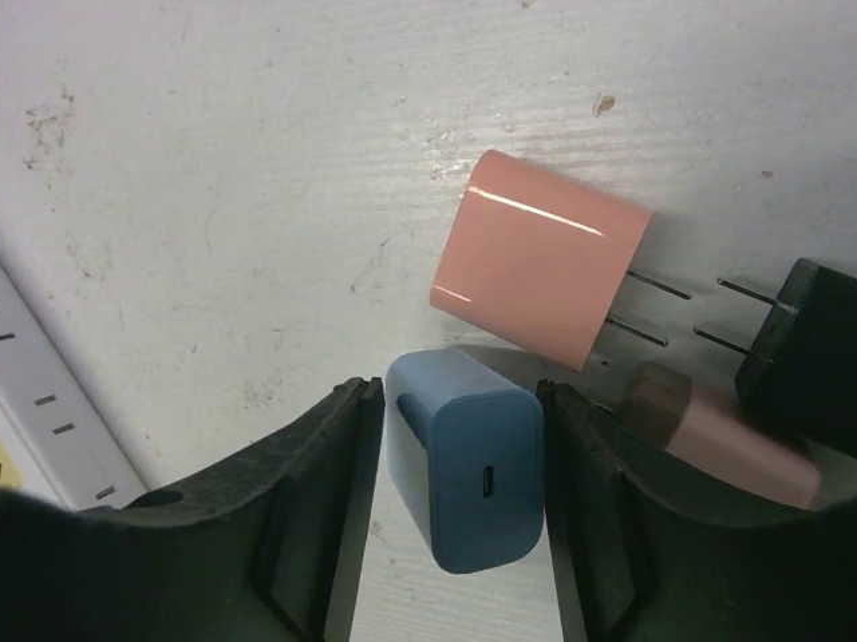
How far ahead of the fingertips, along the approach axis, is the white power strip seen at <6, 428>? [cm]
2.1 centimeters
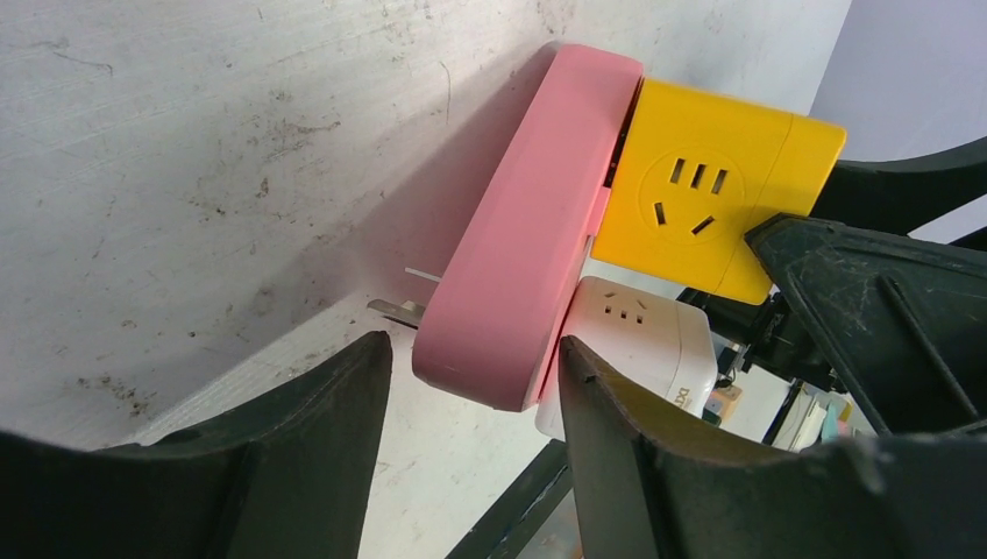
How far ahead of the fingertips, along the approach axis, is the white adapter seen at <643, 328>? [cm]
2.6 centimeters
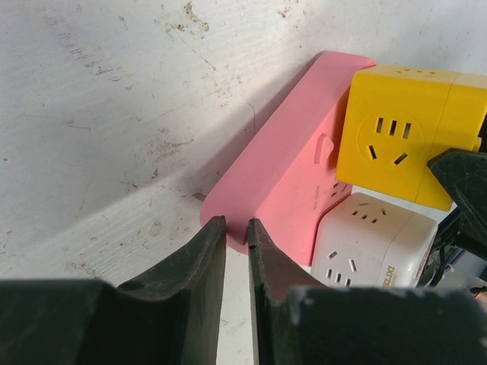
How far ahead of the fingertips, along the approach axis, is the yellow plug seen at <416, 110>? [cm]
4.0 centimeters
